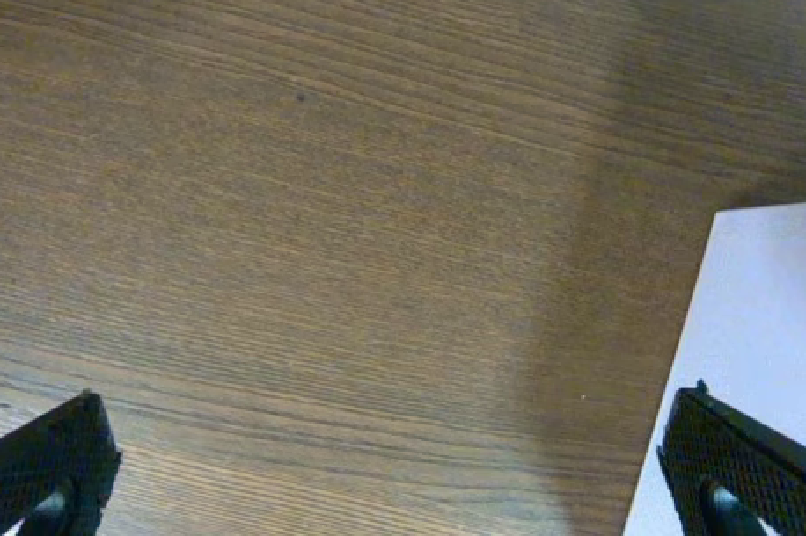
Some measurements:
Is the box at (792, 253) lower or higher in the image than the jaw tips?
Higher.
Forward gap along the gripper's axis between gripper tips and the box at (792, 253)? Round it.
11 cm.
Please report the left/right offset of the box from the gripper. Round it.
15 cm to the right.
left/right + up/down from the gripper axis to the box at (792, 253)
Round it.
15 cm to the right / 3 cm down.
